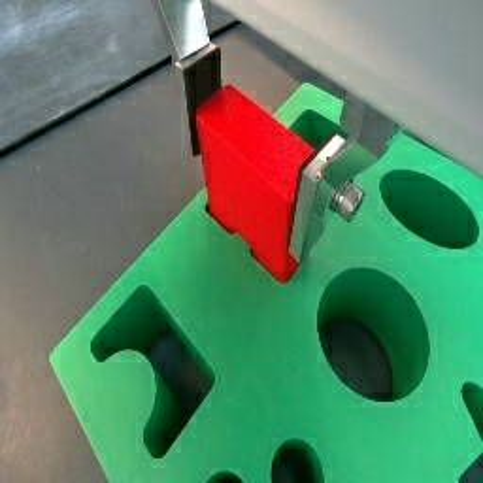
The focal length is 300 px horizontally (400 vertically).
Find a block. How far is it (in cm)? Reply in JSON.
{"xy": [246, 180], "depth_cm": 14.2}
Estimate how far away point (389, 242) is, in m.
0.165
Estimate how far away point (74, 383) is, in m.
0.147
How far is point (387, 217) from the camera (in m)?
0.172
